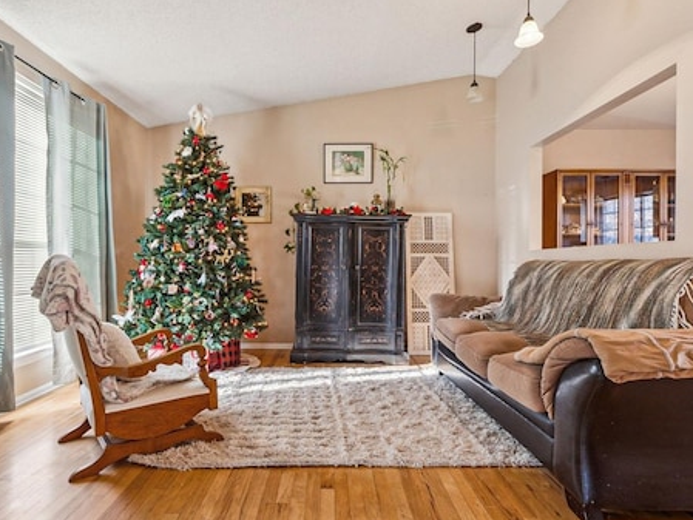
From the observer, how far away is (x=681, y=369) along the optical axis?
158 centimetres

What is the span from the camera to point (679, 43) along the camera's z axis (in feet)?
8.32

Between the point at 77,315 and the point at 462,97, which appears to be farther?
the point at 462,97

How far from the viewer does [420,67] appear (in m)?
4.58

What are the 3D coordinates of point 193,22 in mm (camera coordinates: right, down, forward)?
(-1091, -1688, 3043)

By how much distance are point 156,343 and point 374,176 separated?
2.91 m

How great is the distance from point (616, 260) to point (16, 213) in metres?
4.16

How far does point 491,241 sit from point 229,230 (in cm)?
297

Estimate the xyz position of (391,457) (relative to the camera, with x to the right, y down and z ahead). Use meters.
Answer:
(0.22, 0.99, 2.20)

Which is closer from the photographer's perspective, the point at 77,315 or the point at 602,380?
the point at 602,380

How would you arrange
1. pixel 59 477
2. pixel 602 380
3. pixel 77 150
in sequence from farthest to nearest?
pixel 77 150, pixel 59 477, pixel 602 380

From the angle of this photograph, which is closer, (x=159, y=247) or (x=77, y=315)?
(x=77, y=315)

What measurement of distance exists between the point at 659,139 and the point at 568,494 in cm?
503

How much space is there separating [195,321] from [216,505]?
7.38 feet

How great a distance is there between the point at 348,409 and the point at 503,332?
1.15m

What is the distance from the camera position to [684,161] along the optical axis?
8.36 ft

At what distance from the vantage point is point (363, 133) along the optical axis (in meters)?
5.03

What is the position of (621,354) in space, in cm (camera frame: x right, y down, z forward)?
(96, 33, 157)

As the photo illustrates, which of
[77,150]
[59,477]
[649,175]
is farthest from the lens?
[649,175]

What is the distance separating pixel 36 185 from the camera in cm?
327

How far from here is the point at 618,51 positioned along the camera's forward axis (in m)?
2.99

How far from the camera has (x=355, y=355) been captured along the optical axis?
172 inches

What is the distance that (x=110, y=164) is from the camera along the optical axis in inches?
163
